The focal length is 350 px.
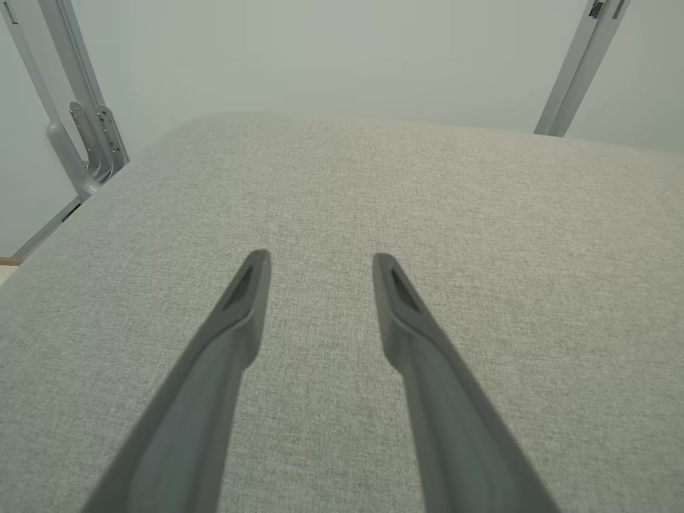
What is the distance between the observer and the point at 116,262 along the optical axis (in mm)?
234

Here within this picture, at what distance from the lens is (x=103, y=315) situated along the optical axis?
0.20 meters

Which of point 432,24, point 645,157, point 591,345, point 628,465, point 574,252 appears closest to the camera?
point 628,465

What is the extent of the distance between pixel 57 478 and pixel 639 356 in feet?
1.02

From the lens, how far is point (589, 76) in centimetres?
61.7

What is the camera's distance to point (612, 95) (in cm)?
63.6

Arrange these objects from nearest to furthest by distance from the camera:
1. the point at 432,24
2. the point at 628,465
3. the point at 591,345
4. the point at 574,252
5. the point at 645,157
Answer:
the point at 628,465 → the point at 591,345 → the point at 574,252 → the point at 645,157 → the point at 432,24

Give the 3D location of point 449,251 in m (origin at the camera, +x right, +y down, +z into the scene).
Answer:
(0.076, -0.004, 0.257)

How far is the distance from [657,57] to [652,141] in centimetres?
17.0

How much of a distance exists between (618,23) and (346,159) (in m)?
0.56

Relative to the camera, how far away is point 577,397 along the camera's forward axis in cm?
19.3

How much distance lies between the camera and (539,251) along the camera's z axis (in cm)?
26.4

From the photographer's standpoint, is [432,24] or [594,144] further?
[432,24]

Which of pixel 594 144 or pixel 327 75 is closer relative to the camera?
pixel 594 144

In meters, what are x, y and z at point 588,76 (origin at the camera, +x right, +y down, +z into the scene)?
(0.427, -0.313, 0.617)

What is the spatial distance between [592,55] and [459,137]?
15.85 inches

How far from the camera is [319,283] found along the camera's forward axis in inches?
8.99

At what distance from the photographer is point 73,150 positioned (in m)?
0.65

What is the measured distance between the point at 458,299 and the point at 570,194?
17.6 centimetres

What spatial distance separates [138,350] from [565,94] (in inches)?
30.21

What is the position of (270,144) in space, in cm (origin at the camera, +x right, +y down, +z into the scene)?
(-7.6, -12.0, 36.2)

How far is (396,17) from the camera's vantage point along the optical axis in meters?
0.56

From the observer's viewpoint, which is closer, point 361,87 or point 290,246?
point 290,246
